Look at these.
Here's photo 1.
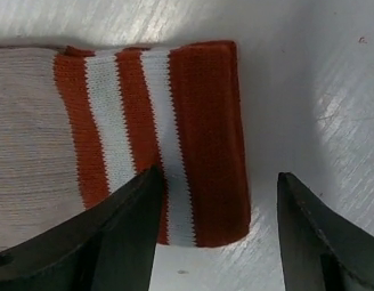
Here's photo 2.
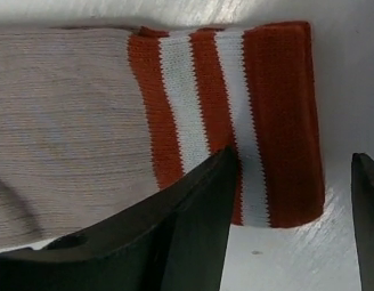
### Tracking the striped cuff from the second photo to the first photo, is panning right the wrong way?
yes

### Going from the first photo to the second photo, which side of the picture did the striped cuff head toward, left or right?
right

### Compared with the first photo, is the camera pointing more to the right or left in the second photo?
left

